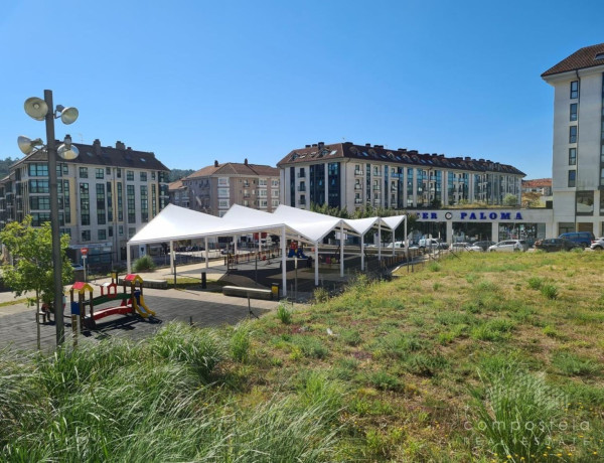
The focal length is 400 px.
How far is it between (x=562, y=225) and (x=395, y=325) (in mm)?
41816

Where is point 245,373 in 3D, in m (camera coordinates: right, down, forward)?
(-1.01, 2.53, 7.13)

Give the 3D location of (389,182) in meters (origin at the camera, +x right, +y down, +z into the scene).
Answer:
(13.67, -7.67, 63.03)

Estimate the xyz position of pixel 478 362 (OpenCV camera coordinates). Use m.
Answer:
(3.28, 2.44, 7.46)

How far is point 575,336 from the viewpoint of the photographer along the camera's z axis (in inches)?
352

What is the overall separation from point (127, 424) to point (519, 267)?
20.1m

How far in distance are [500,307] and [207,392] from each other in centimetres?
908

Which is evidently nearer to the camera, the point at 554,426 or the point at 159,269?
the point at 554,426

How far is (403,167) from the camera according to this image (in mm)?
64812

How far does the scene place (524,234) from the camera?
153 ft

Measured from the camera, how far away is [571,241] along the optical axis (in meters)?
35.1

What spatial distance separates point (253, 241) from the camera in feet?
218

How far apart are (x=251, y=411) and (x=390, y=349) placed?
4.07 m

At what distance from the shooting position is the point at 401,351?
8.14 metres

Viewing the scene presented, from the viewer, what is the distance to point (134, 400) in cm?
480

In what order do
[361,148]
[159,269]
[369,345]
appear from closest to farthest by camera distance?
[369,345], [159,269], [361,148]

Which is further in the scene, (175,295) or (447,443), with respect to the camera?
(175,295)

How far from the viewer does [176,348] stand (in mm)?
6891

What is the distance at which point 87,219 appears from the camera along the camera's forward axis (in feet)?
160

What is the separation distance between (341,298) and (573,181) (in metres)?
39.3

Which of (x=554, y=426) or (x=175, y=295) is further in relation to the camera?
(x=175, y=295)

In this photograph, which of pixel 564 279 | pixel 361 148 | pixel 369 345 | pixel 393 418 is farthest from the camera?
pixel 361 148

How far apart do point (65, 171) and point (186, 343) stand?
1895 inches
